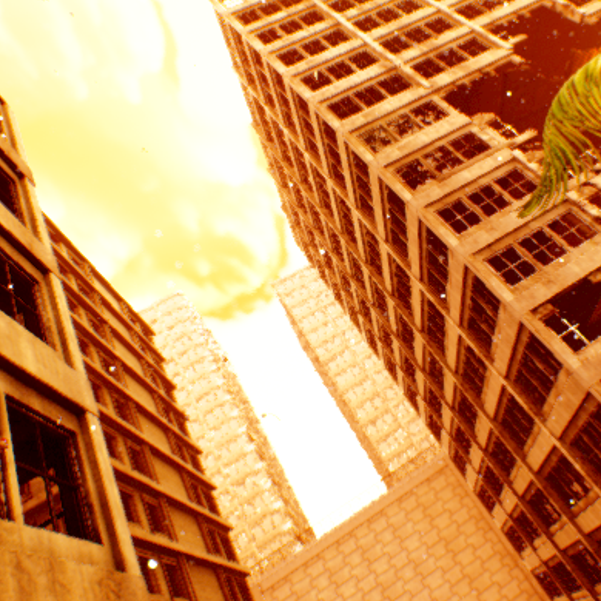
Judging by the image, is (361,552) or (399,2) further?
(361,552)

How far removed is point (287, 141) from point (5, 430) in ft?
99.1

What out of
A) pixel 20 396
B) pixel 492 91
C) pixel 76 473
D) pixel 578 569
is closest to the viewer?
pixel 20 396

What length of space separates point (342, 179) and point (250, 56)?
9833 millimetres

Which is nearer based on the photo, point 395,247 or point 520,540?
point 395,247

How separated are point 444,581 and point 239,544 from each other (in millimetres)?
27566

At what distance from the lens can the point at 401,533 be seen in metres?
53.6

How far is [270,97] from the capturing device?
32.3 meters

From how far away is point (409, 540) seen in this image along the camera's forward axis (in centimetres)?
5304

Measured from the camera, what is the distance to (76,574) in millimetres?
5102

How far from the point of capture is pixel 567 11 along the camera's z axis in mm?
24587

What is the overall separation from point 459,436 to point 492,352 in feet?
46.0

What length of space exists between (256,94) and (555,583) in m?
36.3

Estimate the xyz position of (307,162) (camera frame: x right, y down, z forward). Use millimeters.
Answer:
(632, -8846, 31139)

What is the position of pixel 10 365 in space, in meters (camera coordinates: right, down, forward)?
(-3.30, 0.73, 6.21)

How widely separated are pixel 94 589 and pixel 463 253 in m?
15.3

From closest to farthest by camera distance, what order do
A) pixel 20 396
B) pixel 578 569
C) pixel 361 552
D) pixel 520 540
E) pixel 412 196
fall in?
pixel 20 396, pixel 412 196, pixel 578 569, pixel 520 540, pixel 361 552

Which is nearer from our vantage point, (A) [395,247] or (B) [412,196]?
(B) [412,196]

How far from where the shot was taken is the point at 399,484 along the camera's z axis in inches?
2210

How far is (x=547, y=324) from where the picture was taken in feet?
60.5

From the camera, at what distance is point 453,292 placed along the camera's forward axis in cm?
1987

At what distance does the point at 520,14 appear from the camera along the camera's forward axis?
2540cm

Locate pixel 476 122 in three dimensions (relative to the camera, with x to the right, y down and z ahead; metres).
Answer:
(8.13, -8.16, 21.34)
